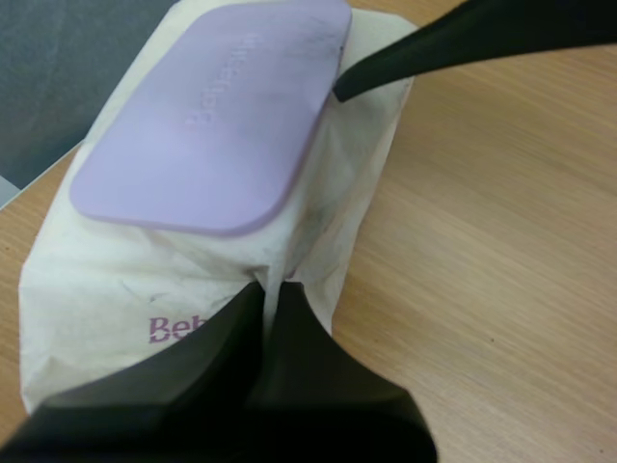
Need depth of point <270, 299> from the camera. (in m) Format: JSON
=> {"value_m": 0.108}
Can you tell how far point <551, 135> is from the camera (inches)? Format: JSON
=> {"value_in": 8.8}
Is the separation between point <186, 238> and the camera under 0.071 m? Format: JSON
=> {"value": false}
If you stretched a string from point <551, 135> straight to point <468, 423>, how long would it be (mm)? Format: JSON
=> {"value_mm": 174}
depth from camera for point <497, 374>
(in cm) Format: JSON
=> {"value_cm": 16.1}
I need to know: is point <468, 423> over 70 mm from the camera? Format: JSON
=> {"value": true}
